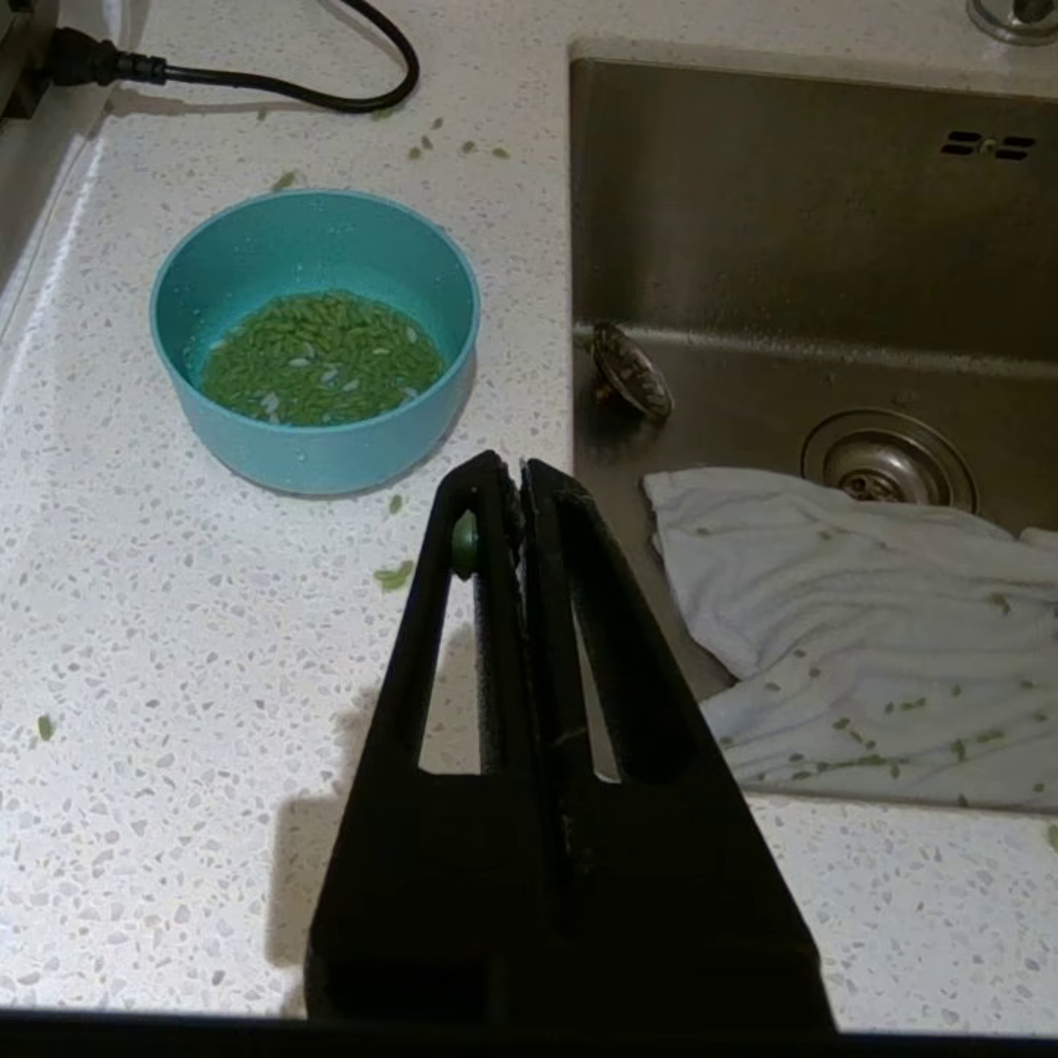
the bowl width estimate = 10 cm.
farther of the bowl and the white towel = The white towel.
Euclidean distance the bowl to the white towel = 37 cm.
